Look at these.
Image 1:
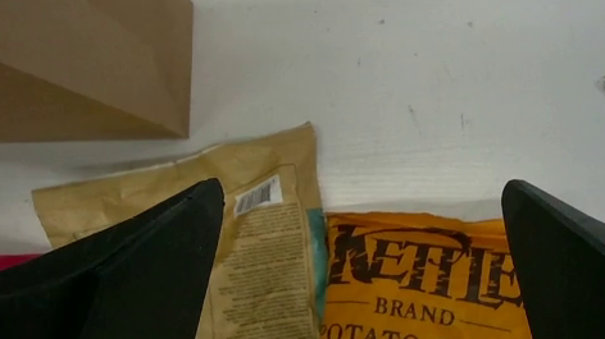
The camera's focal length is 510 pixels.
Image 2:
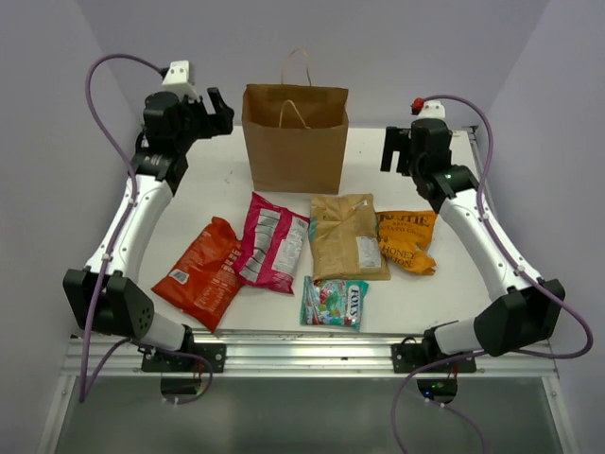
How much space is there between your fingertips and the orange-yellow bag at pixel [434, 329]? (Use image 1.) 0.21 meters
